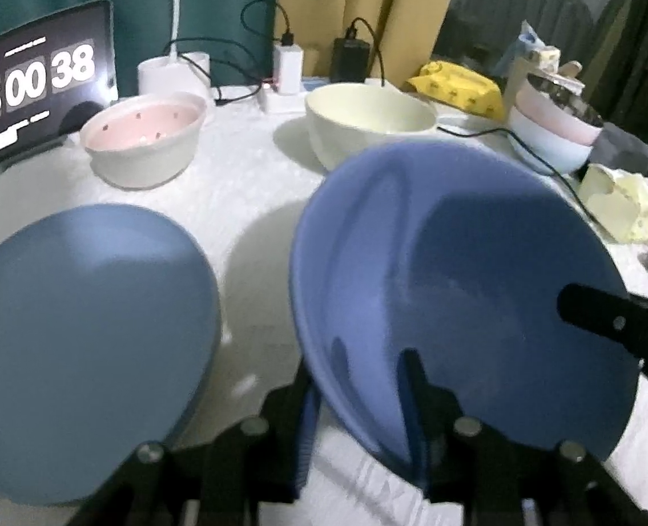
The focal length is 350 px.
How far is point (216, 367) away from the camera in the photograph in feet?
0.59

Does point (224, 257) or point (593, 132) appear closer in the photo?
point (224, 257)

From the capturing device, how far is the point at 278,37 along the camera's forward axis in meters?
0.41

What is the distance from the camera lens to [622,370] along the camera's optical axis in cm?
10.9

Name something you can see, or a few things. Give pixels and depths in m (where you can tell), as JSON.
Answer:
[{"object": "pink bowl", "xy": [145, 140]}, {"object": "cream bowl", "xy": [371, 122]}, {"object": "flat blue plate", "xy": [73, 350], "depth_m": 0.160}, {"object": "large blue bowl", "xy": [450, 299], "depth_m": 0.193}, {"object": "clock tablet", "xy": [31, 87]}]

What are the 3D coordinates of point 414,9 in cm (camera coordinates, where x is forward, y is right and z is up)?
(37.6, 11.3, 34.9)

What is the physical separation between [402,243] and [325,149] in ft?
0.44

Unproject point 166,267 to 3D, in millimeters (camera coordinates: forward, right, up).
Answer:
(198, -95, -2)

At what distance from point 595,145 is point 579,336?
408mm

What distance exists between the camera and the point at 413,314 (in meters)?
0.19

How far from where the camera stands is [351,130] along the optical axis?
251 millimetres

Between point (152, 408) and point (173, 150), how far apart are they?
0.642ft

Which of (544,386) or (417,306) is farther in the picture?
(417,306)

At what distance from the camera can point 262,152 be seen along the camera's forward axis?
1.095 ft

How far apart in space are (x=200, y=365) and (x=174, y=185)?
0.19 m

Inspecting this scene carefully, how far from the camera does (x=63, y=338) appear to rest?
0.16 meters

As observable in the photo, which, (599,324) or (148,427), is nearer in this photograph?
(599,324)

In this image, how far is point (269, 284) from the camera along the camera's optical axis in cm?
22.3
